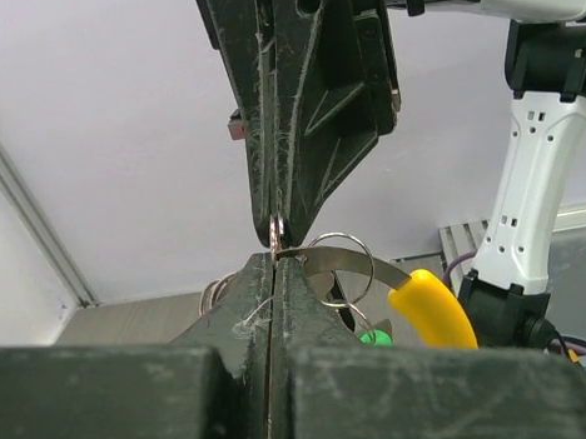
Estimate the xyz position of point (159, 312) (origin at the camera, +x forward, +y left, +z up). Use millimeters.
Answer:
(887, 243, -168)

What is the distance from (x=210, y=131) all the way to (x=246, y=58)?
0.636 m

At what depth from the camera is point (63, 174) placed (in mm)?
857

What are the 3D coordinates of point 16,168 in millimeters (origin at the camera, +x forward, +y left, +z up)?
(860, 498, 93)

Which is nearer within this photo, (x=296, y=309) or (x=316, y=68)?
(x=296, y=309)

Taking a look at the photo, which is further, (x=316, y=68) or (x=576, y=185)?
(x=576, y=185)

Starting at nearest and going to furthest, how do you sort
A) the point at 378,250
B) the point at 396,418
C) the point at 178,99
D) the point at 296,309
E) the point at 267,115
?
1. the point at 396,418
2. the point at 296,309
3. the point at 267,115
4. the point at 178,99
5. the point at 378,250

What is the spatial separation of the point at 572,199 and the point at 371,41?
0.728 meters

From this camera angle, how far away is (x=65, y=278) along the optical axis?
97.0cm

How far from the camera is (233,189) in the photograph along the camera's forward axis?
2.755 ft

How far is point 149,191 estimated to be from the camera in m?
0.859

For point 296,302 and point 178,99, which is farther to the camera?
point 178,99

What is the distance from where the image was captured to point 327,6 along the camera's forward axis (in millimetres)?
170

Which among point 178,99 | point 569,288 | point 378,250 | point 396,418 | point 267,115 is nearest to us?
point 396,418

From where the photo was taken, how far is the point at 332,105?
0.176 m

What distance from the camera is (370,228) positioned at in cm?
85.3

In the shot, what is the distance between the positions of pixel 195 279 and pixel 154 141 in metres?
0.294

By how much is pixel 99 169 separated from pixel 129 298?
0.287 m

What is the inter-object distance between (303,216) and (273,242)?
0.63 inches

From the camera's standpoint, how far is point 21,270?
34.52 inches

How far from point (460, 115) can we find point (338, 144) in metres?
0.600

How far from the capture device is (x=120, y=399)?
0.103 ft

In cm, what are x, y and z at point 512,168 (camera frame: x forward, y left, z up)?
(48.2, -21.4, 5.0)
